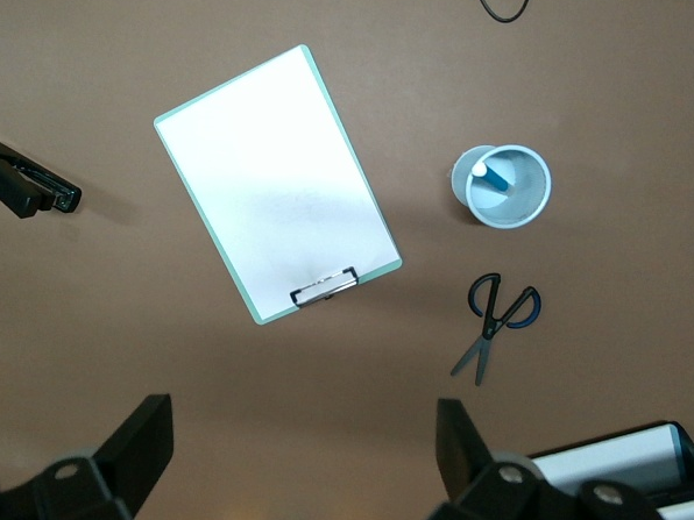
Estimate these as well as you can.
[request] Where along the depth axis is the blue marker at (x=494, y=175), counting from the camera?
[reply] about 49.1 cm
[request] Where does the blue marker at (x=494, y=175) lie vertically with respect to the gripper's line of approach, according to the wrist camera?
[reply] up by 9.8 cm
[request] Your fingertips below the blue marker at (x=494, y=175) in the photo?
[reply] yes
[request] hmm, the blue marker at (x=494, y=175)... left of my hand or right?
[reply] right
